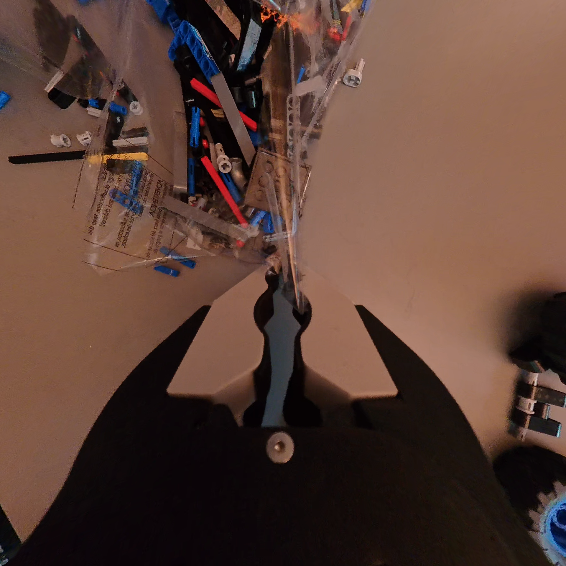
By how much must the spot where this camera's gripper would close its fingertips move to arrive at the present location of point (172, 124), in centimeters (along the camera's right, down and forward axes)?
(-7.6, -9.3, 0.9)

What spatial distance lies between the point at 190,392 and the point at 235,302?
0.04 m

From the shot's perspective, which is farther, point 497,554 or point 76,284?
point 76,284

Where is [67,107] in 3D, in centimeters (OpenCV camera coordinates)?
(-14.9, -12.2, 16.4)

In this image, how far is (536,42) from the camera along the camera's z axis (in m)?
0.15

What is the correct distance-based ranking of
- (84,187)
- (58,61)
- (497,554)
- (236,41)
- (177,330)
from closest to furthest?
(497,554) < (177,330) < (58,61) < (236,41) < (84,187)

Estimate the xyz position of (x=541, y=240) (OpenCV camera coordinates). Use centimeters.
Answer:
(16.1, -2.6, 14.7)

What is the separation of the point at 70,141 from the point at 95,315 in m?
0.12

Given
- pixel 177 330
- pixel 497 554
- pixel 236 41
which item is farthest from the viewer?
pixel 236 41

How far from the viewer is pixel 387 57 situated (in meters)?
0.16

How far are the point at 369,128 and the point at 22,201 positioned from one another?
0.789 ft

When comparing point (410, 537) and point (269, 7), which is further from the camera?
point (269, 7)

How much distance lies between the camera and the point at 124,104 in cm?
16.3

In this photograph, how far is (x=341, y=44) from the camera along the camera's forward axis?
14.6 cm

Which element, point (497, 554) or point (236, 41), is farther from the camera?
point (236, 41)

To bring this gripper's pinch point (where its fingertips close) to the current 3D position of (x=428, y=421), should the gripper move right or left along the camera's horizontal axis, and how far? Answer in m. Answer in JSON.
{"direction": "right", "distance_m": 0.035}

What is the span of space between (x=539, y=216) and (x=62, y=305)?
31.4 cm

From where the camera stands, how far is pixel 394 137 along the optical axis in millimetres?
154

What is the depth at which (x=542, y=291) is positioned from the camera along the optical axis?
146 millimetres

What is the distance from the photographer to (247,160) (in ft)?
0.49

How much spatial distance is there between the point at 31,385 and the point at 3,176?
14.5 centimetres

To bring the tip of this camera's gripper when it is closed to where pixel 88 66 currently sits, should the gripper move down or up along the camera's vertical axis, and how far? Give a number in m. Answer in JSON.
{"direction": "up", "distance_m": 0.127}

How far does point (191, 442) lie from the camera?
0.163ft

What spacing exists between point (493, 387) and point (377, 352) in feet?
0.42

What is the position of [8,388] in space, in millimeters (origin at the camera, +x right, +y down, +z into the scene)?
(-184, 71, 159)

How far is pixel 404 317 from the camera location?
150mm

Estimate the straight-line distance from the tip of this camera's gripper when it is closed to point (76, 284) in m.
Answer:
0.14
